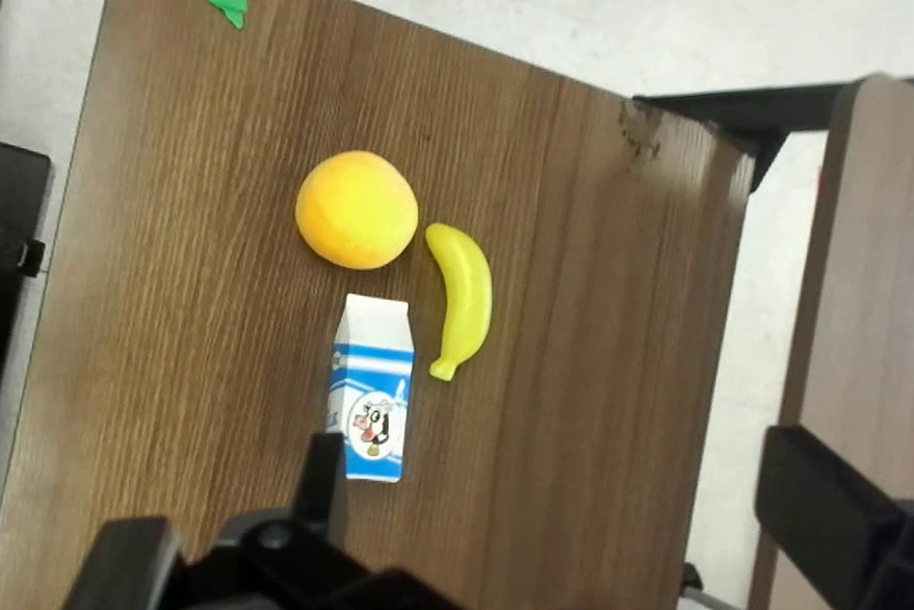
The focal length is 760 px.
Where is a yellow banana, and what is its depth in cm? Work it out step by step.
Pixel: (458, 256)
Edge pixels: (457, 229), (462, 362)
Span in the image = √((462 − 457)² + (362 − 229)²) = 133 px
Real span ≈ 8.3 cm
Distance from the camera = focal length × real span / span in the image = 760 × 8.3 / 133 = 47.4 cm
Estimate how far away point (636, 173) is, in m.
0.53
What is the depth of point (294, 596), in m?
0.10
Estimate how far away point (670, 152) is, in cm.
53.9
